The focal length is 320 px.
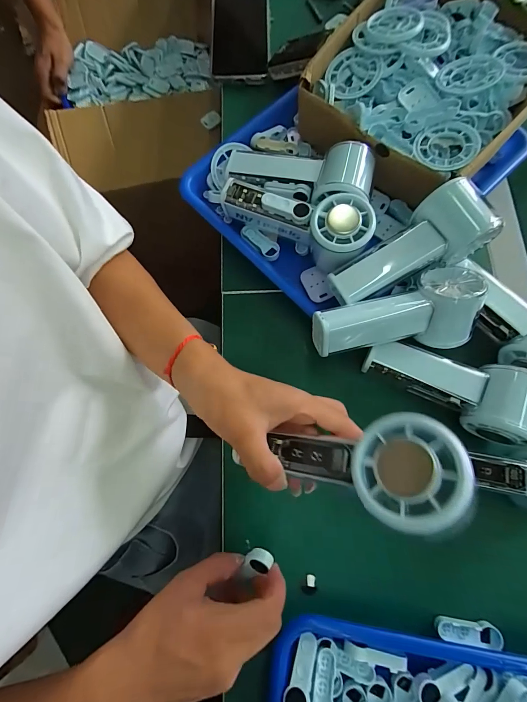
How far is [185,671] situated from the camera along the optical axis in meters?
0.208

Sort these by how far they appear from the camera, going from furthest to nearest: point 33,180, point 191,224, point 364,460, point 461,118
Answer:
point 191,224
point 461,118
point 33,180
point 364,460

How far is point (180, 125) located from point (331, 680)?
81.8 cm

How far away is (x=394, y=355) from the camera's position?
301mm

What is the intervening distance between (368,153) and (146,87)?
578 millimetres

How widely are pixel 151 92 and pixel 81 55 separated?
0.155m

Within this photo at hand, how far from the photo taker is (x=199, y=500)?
37.1 cm

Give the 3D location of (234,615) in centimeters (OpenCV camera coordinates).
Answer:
(-2.0, 17.8, 21.7)

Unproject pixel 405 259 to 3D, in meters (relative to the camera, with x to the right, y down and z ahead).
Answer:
(0.129, -0.083, 0.291)

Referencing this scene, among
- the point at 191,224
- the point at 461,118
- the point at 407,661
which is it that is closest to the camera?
the point at 407,661

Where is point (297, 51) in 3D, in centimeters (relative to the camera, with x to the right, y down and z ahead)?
(4.0, -35.8, 38.5)

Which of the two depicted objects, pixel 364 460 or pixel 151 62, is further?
pixel 151 62

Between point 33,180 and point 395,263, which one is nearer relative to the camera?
point 33,180

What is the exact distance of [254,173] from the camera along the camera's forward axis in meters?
0.343

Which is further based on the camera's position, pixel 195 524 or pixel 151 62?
pixel 151 62

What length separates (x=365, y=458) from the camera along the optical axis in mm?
180

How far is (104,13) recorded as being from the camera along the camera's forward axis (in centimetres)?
71.0

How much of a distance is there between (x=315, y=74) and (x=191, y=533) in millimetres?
508

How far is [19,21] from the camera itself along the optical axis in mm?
649

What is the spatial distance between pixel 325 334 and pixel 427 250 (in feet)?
0.395

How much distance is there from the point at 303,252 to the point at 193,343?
17.6 cm

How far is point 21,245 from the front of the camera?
0.620 ft

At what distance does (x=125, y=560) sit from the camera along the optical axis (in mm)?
357
